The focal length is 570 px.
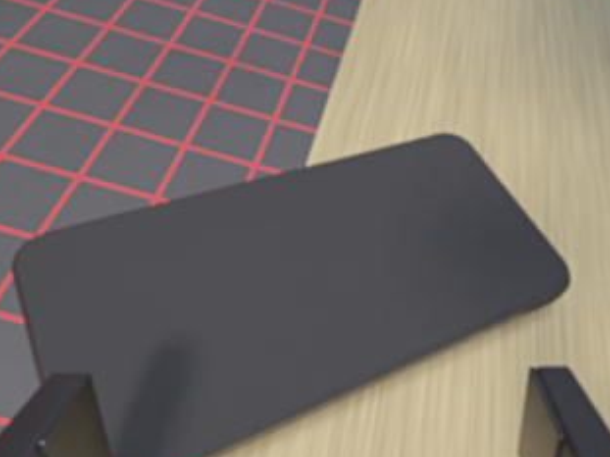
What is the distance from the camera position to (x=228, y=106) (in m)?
0.22

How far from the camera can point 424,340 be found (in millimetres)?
158

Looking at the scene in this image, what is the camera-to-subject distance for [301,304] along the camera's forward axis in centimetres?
16.0

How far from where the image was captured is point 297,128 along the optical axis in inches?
8.43

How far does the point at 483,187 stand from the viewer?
19.7cm

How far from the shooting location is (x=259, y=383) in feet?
0.48

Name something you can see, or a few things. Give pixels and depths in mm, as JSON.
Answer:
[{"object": "phone", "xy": [277, 297], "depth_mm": 161}]
